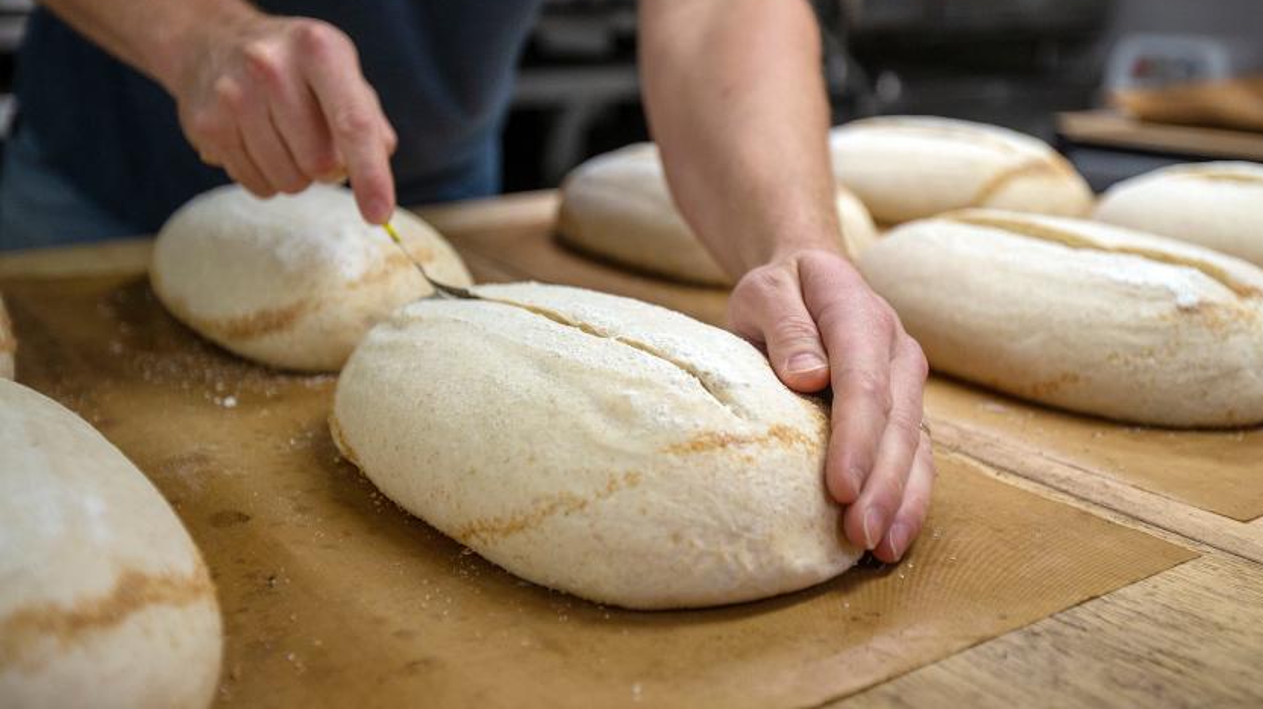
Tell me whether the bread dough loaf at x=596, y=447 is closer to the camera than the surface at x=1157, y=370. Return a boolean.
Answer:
True
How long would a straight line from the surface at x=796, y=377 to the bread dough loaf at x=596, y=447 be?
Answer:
The segment joining the surface at x=796, y=377 and the bread dough loaf at x=596, y=447 has a length of 11.1 cm.
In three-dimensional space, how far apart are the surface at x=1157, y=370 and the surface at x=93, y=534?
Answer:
The distance from the surface at x=1157, y=370 to the surface at x=93, y=534 is 60.4 cm.
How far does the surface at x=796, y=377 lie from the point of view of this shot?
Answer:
In camera coordinates, the surface at x=796, y=377 has a depth of 100.5 cm.
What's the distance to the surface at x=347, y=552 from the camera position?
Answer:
The depth of the surface at x=347, y=552 is 98.5 cm.
